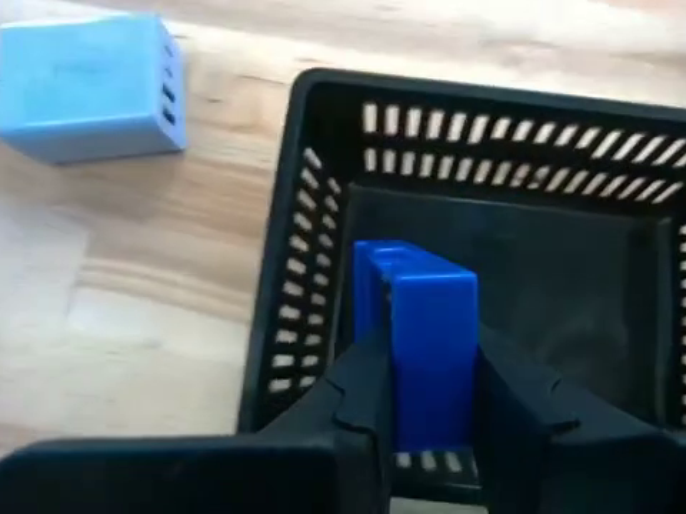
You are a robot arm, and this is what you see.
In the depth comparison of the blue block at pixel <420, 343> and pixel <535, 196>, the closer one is the blue block at pixel <420, 343>.
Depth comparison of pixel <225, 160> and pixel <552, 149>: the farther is pixel <225, 160>.
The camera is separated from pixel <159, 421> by 0.17 m.
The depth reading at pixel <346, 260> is 0.17 m.
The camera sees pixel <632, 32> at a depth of 0.19 m.
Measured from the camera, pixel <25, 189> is 0.19 m away.
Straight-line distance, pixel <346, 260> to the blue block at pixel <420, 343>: 0.09 m.
